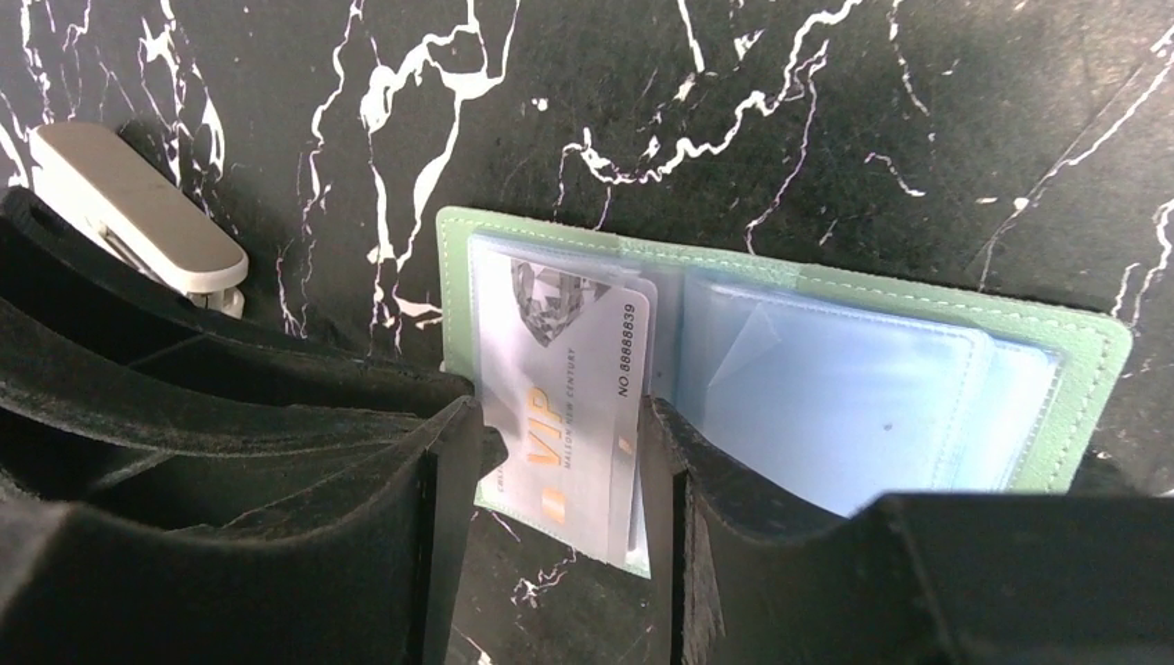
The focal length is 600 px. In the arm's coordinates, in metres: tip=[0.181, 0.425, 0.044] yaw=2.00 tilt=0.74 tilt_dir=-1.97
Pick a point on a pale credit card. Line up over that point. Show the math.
Pale credit card: at (568, 374)
Going straight down, the gripper lands at: (590, 385)
Offset right in the image ≈ -0.007 m
Offset up in the image ≈ 0.001 m
Image right, in the arm's axes = (cos(yaw), sin(yaw)) = (cos(2.00), sin(2.00)) = (-0.416, 0.909)
Image up, in the arm's axes = (-sin(yaw), cos(yaw)) = (-0.909, -0.416)
Move = offset right × image right + offset up × image up = -0.007 × (-0.416, 0.909) + 0.001 × (-0.909, -0.416) = (0.002, -0.007) m
New position = tip + move = (0.181, 0.425) + (0.002, -0.007) = (0.183, 0.418) m
Length of the move = √(0.002² + (-0.007)²) = 0.007 m
Lined up before the move (within 0.02 m)? 0.007 < 0.02, so yes
